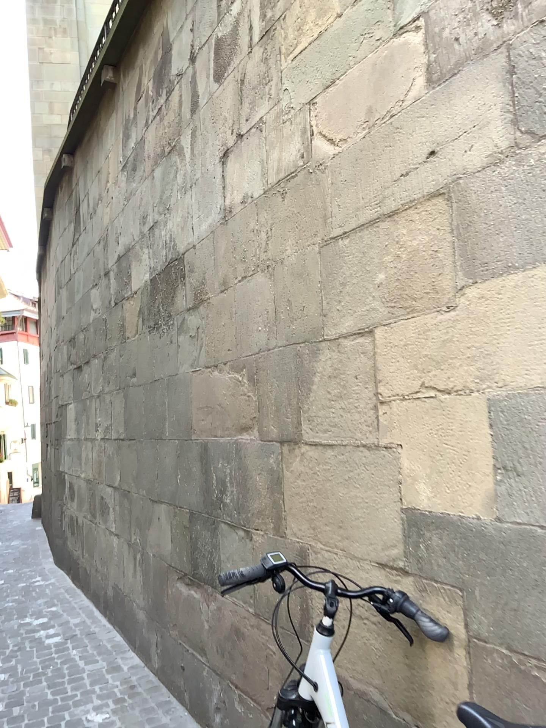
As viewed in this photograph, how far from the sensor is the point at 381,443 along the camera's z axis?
70.1 inches

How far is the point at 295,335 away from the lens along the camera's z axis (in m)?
2.19

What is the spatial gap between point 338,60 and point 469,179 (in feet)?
2.54

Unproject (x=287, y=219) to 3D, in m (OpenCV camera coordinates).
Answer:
(0.05, -0.53, 2.25)

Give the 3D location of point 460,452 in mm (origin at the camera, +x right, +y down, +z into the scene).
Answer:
(463, 224, 1516)

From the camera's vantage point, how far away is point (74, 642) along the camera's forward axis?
13.8 feet

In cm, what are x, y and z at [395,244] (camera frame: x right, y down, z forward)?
(35, -34, 175)

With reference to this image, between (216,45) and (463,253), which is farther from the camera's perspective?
(216,45)

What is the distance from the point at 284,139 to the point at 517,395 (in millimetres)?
1382

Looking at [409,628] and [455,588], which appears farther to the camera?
[409,628]

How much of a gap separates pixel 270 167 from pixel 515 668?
72.5 inches

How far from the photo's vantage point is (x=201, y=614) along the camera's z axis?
2.92 metres

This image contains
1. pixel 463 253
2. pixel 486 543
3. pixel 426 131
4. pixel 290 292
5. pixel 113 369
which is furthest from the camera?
pixel 113 369

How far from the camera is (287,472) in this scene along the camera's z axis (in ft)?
7.31

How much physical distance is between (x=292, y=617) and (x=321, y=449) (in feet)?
2.07

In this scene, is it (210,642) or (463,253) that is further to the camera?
(210,642)

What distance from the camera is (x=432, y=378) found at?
5.30ft

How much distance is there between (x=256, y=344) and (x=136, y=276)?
173 cm

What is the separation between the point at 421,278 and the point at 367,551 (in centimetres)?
82

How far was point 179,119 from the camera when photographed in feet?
10.7

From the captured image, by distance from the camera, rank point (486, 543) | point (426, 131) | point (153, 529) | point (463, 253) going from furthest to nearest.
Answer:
point (153, 529) > point (426, 131) > point (463, 253) > point (486, 543)

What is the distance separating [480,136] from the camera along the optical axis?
148 cm

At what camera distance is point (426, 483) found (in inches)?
63.5
